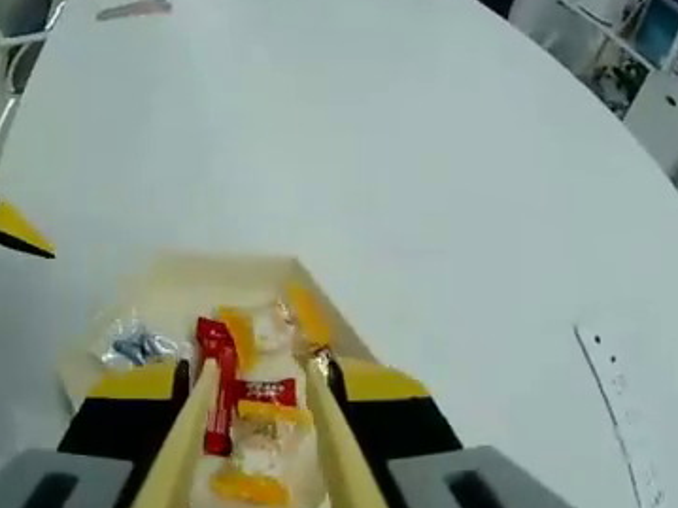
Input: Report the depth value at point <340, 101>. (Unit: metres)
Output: 0.509 metres, roughly.
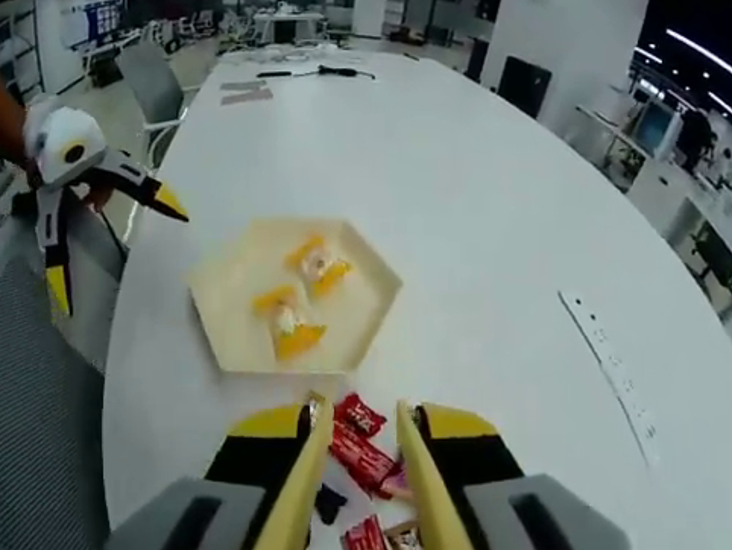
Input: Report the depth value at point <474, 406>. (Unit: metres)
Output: 0.287 metres, roughly.
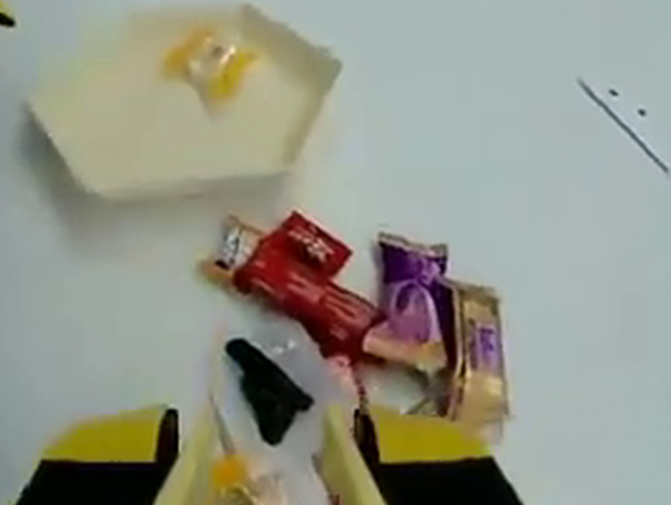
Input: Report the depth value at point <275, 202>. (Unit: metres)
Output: 0.319 metres, roughly.
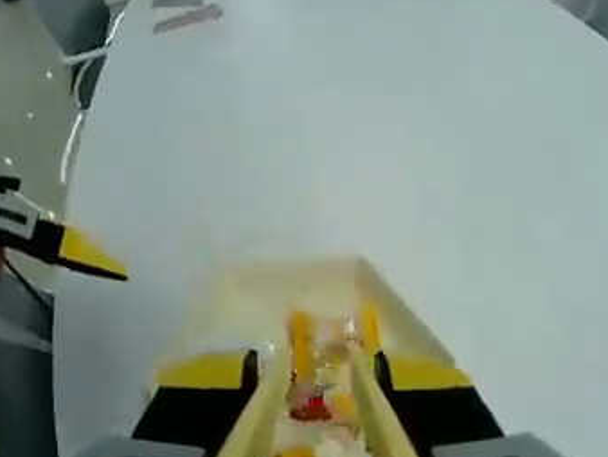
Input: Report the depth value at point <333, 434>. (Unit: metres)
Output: 0.238 metres, roughly.
